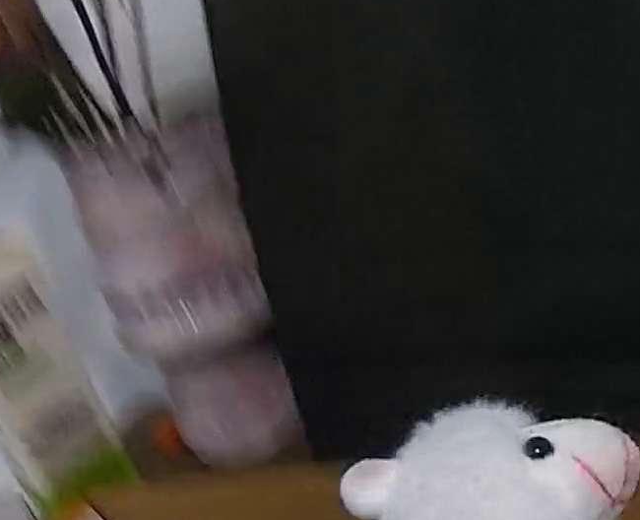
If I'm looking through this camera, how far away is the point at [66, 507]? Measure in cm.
Close to 45.8 centimetres.

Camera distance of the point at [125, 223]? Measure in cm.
It's roughly 43.2 centimetres from the lens.

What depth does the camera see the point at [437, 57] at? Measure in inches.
The camera is 13.3 inches from the point at [437, 57].

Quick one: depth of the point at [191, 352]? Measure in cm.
That's 46.0 centimetres.

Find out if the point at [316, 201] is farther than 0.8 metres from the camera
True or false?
false

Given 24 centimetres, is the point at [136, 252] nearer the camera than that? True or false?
false

